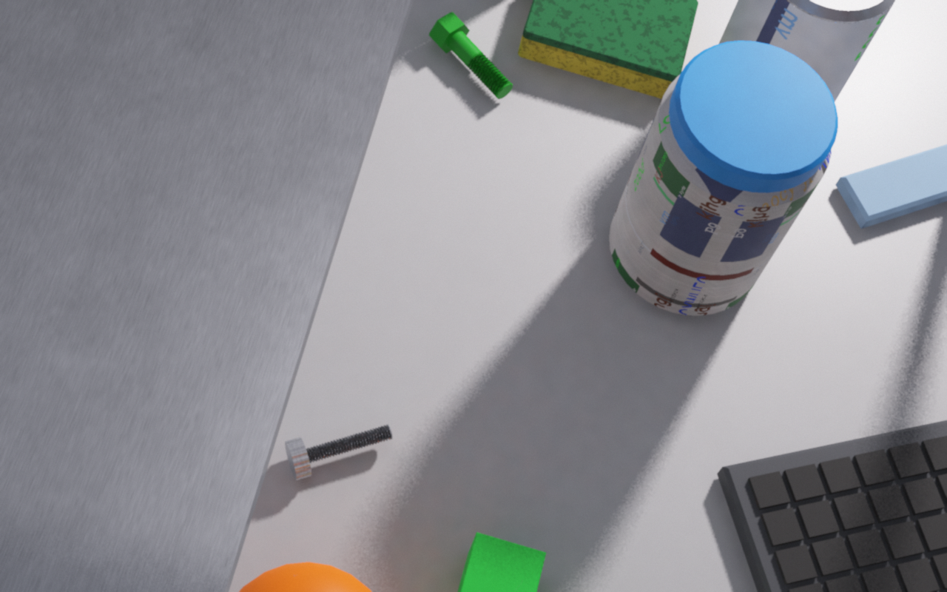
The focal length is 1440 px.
* **pixel (235, 121) z-depth:** 152 centimeters.
* **the sponge at (612, 40) z distance from camera:** 81 centimeters.
* **the bolt at (469, 53) depth from viewpoint:** 80 centimeters.
* **which nearer pixel (39, 141) or the jar at (722, 176):** The jar at (722, 176).
* **straight-line distance the jar at (722, 176) to the sponge at (612, 40):** 19 centimeters.
